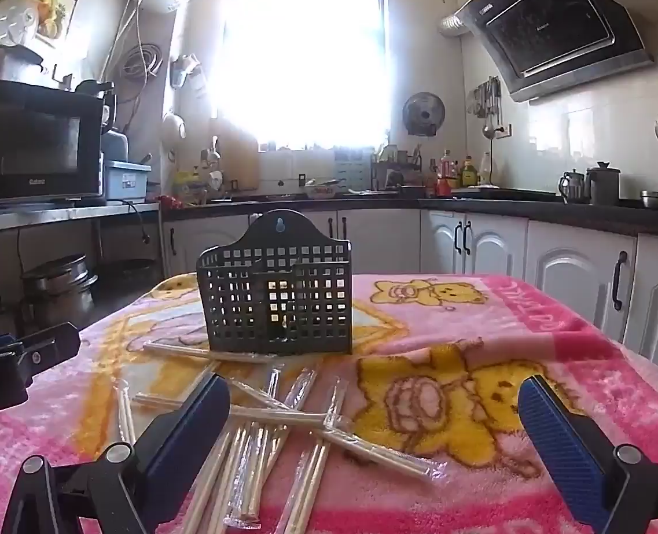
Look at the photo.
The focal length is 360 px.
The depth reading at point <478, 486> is 18 centimeters.
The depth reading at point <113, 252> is 154 centimeters.
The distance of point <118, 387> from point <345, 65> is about 239 centimeters.
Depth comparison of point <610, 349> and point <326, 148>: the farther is point <326, 148>.
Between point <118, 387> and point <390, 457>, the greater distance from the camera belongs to point <118, 387>.
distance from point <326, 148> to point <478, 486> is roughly 216 centimeters
